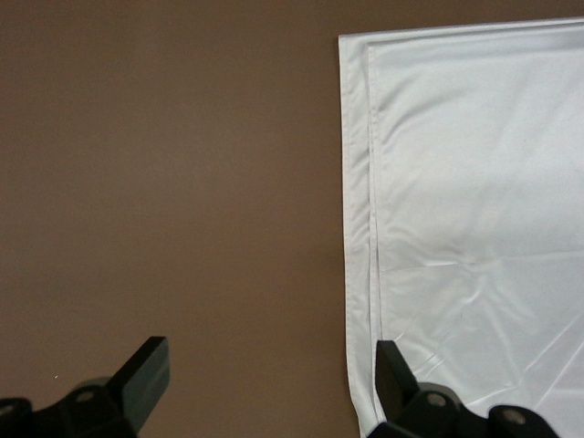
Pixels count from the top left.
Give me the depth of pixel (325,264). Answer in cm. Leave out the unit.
58.1
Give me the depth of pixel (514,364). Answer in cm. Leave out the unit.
59.5
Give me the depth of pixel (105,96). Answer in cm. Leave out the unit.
55.3
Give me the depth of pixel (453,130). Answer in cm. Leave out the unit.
54.5
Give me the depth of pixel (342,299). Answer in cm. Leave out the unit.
58.9
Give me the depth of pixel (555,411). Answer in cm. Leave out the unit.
60.4
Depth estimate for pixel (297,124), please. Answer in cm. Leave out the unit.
55.2
